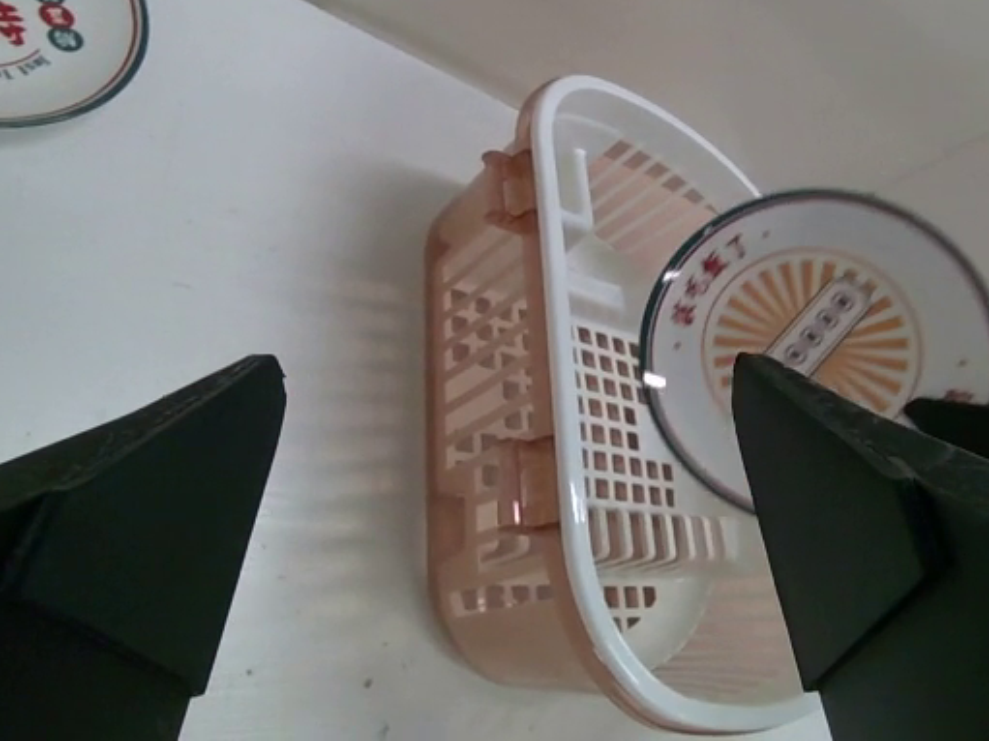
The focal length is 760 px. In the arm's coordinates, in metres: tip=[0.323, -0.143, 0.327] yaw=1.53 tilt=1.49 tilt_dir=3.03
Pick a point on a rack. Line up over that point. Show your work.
Rack: at (488, 393)
Spot straight below the gripper: (79, 603)
Gap right in the image ≈ 0.163 m
Gap up in the image ≈ 0.122 m
Image right, in the arm's axes = (cos(yaw), sin(yaw)) = (cos(1.53), sin(1.53)) = (0.041, 0.999)
Image up, in the arm's axes = (-sin(yaw), cos(yaw)) = (-0.999, 0.041)
Move = gap right × image right + gap up × image up = 0.163 × (0.041, 0.999) + 0.122 × (-0.999, 0.041) = (-0.115, 0.168) m
New position = tip + move = (0.323, -0.143) + (-0.115, 0.168) = (0.208, 0.025) m
Length of the move = √((-0.115)² + 0.168²) = 0.204 m
Lined up before the move (within 0.02 m)? 0.204 ≥ 0.02, so no
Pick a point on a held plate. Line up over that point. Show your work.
Held plate: at (817, 324)
Spot straight below the gripper: (79, 603)
Gap right in the image ≈ 0.278 m
Gap up in the image ≈ 0.145 m
Image right, in the arm's axes = (cos(yaw), sin(yaw)) = (cos(1.53), sin(1.53)) = (0.041, 0.999)
Image up, in the arm's axes = (-sin(yaw), cos(yaw)) = (-0.999, 0.041)
Move = gap right × image right + gap up × image up = 0.278 × (0.041, 0.999) + 0.145 × (-0.999, 0.041) = (-0.133, 0.284) m
New position = tip + move = (0.323, -0.143) + (-0.133, 0.284) = (0.190, 0.141) m
Length of the move = √((-0.133)² + 0.284²) = 0.314 m
Lined up before the move (within 0.02 m)? 0.314 ≥ 0.02, so no
